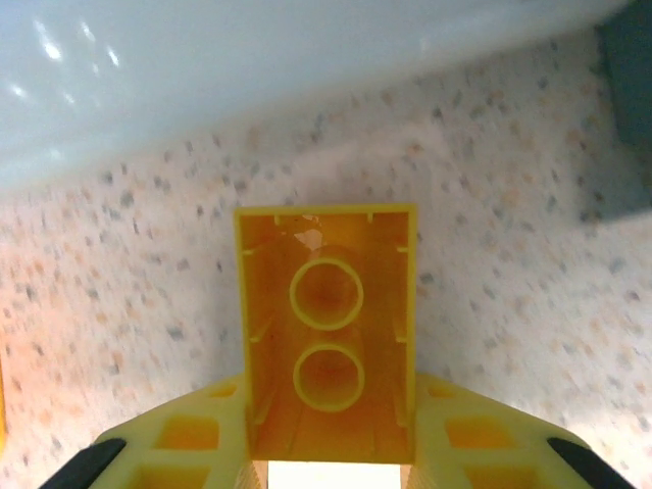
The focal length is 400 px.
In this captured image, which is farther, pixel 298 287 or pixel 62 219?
pixel 62 219

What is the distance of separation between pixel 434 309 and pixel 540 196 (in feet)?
0.114

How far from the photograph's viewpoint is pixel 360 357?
7.1 cm

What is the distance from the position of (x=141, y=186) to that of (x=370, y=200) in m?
0.056

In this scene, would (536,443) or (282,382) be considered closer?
(536,443)

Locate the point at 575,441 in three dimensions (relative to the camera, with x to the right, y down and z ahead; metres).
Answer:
(0.038, 0.030, 0.060)

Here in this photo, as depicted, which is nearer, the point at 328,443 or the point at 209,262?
the point at 328,443

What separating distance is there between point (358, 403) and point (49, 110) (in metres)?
0.099

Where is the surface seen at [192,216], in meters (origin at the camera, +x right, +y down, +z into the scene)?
(-0.032, -0.007, 0.097)

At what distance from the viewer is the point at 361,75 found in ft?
0.293

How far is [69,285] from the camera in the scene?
0.102 metres

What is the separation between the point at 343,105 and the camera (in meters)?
0.091

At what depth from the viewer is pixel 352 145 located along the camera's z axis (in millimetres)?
91

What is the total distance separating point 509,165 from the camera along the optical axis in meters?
0.089

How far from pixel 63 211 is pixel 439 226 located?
92 millimetres

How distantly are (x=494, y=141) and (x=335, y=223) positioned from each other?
40mm

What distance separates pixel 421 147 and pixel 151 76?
65mm

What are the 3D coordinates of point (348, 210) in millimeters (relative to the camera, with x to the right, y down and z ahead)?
(4, -6, 68)

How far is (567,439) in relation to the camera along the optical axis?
61 millimetres

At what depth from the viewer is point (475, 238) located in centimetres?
9.1

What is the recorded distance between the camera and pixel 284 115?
9.2 cm
